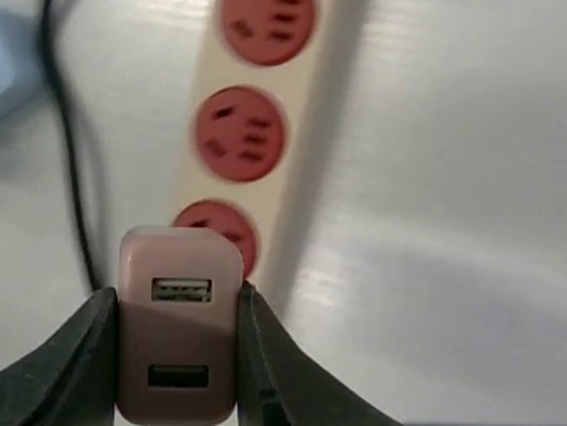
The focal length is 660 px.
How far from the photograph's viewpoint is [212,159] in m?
0.256

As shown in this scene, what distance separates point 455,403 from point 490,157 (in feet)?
0.320

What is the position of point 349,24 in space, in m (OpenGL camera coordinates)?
(0.025, 0.074, -0.265)

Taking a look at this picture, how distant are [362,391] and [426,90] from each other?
0.125 m

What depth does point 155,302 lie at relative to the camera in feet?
0.441

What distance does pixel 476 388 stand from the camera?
0.875ft

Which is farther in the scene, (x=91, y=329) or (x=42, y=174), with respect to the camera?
(x=42, y=174)

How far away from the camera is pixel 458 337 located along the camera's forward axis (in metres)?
0.267

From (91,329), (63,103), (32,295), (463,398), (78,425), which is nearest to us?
(78,425)

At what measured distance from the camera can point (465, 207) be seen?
0.260 meters

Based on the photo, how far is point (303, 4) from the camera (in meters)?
0.240

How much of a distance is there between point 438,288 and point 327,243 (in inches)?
1.85

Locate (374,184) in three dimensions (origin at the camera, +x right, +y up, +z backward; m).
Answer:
(0.035, 0.011, -0.270)

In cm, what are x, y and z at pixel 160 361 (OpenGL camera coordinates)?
(-2.1, -2.6, -11.2)

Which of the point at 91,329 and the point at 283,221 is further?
the point at 283,221

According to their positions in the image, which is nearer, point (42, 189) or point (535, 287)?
point (535, 287)

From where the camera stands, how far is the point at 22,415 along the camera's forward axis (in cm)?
7.6

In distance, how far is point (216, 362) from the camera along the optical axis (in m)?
0.100

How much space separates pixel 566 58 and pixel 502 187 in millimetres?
49

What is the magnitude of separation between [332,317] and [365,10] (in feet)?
0.407

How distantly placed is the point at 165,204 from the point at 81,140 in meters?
0.054

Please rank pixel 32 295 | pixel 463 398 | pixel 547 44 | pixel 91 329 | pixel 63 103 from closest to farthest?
pixel 91 329 → pixel 547 44 → pixel 463 398 → pixel 63 103 → pixel 32 295

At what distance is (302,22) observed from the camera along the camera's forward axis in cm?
24.1
